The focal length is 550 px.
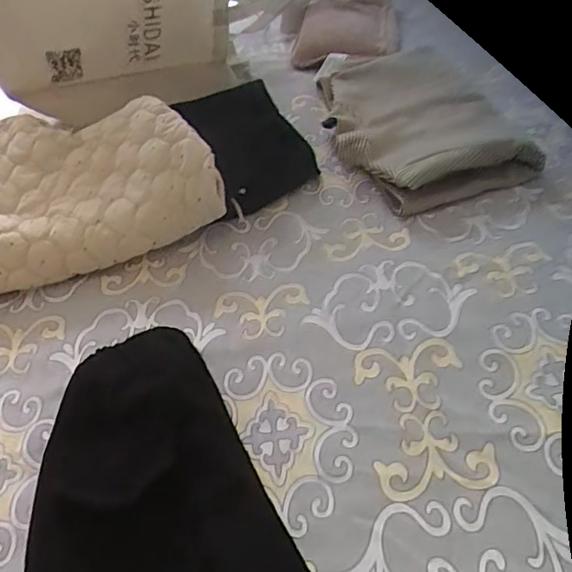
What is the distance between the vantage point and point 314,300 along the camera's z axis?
0.620 m

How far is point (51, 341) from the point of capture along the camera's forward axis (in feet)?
2.015

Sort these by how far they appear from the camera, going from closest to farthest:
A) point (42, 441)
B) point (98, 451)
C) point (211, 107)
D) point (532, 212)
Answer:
1. point (98, 451)
2. point (42, 441)
3. point (532, 212)
4. point (211, 107)

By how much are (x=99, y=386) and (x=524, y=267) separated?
463 mm

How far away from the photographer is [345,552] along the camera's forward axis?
445mm

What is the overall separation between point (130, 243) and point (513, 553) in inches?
19.76

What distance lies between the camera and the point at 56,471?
0.446m

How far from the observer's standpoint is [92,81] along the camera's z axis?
0.908m

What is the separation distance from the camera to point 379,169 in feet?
2.402

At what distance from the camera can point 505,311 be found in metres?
0.577

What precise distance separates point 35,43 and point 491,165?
28.93 inches

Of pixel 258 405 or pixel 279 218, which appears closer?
pixel 258 405

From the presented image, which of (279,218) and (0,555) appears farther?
(279,218)

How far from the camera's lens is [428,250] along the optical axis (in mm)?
647

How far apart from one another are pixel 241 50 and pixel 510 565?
0.936 meters

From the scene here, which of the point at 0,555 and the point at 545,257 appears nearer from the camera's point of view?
the point at 0,555

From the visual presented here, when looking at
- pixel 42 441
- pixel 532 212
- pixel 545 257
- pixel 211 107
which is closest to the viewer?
pixel 42 441

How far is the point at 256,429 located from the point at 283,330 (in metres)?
0.115

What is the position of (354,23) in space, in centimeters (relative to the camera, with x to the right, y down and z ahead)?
(12.1, -45.9, 96.2)

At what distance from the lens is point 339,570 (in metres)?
0.438

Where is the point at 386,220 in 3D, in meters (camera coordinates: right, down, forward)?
(0.126, -0.082, 0.692)

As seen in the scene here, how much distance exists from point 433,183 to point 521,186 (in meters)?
0.108

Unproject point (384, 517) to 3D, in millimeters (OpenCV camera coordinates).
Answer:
(82, 194, 459)
